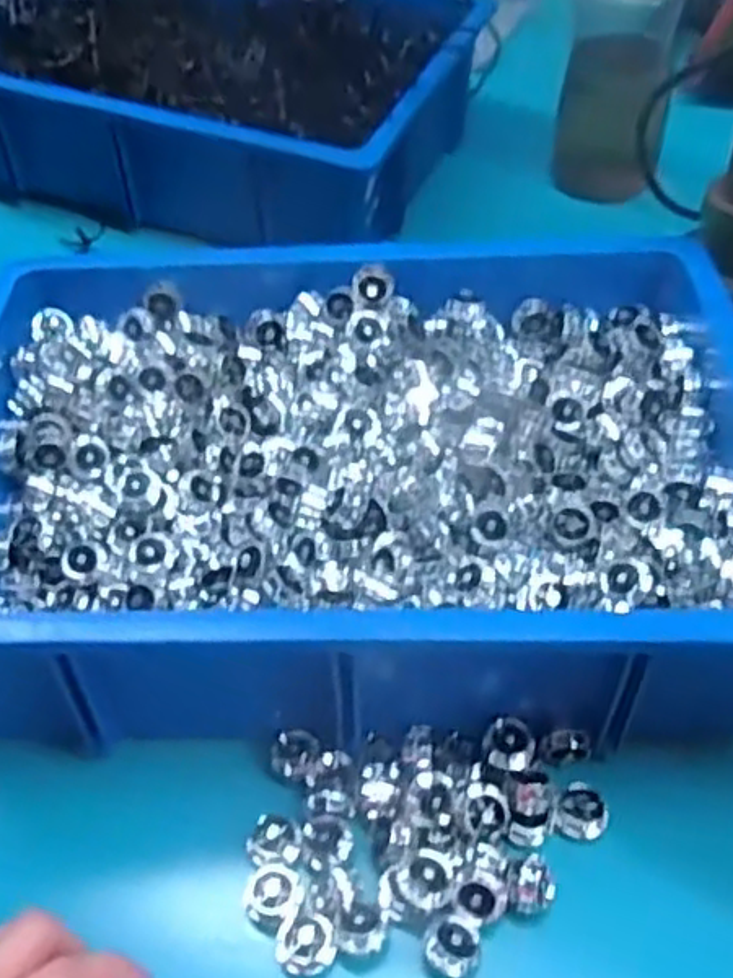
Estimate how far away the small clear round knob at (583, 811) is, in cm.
44.6
